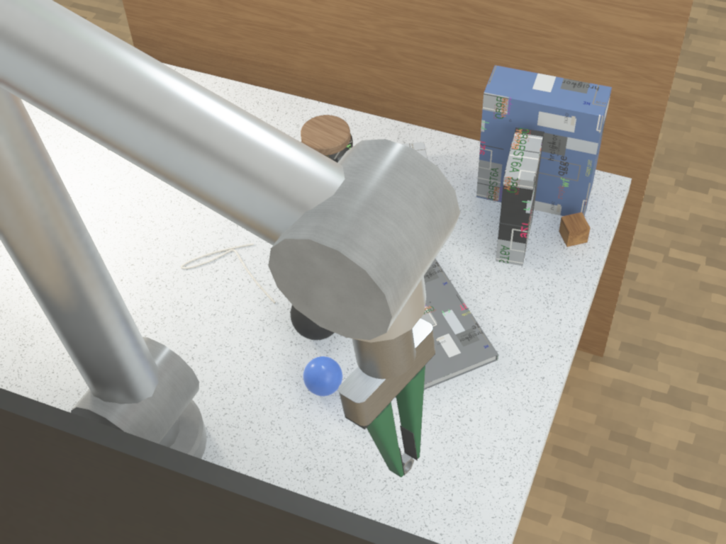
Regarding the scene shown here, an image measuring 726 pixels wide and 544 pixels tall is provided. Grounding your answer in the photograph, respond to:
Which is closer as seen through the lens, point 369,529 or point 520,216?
point 369,529

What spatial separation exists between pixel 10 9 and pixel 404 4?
3.727ft

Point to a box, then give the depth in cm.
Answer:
(519, 195), 130.3 cm

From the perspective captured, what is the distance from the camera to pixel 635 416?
2216 millimetres

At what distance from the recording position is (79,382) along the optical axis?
4.297 feet

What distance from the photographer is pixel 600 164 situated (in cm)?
189.5

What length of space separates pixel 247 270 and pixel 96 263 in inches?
16.51

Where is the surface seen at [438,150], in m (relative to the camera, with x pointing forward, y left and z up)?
(1.550, -0.112, 0.180)

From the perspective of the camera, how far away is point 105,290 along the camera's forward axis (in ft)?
3.36

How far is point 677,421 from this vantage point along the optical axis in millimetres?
2205

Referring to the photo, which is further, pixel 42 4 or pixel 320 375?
pixel 320 375

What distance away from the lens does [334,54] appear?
1.94 metres

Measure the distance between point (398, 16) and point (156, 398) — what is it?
94.3 cm

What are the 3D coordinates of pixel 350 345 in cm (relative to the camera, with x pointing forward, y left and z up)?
(133.2, 1.6, -9.3)

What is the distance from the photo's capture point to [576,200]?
4.678 feet

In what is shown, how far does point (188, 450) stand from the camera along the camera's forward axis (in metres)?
1.20

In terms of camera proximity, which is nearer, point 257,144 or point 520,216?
point 257,144

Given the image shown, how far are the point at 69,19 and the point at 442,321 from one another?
70.7cm

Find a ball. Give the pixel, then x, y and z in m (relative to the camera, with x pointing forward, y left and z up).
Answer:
[322,376], at (1.250, 0.048, -0.125)
